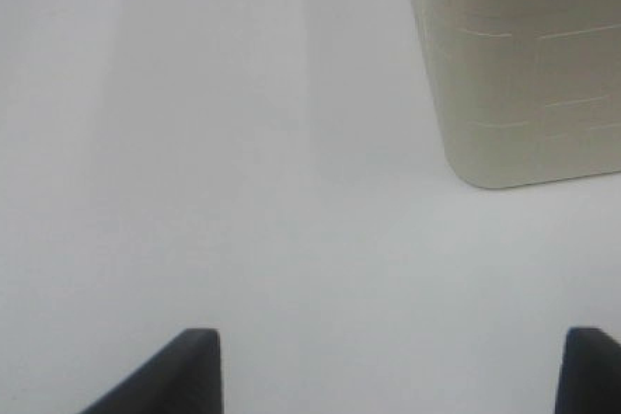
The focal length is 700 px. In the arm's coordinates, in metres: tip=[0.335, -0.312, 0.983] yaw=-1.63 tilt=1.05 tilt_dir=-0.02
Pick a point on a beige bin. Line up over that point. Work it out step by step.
Beige bin: at (610, 27)
Where the gripper would land: below the image
Gap right in the image ≈ 0.103 m
Gap up in the image ≈ 0.219 m
Image right, in the arm's axes = (cos(yaw), sin(yaw)) = (cos(-1.63), sin(-1.63)) = (-0.059, -0.998)
Image up, in the arm's axes = (-sin(yaw), cos(yaw)) = (0.998, -0.059)
Move = gap right * image right + gap up * image up = 0.103 * (-0.059, -0.998) + 0.219 * (0.998, -0.059) = (0.212, -0.116) m
New position = tip + move = (0.335, -0.312) + (0.212, -0.116) = (0.547, -0.428) m
Length of the move = sqrt(0.212^2 + (-0.116)^2) = 0.242 m
Already lined up (within 0.02 m)? 0.242 >= 0.02, so no
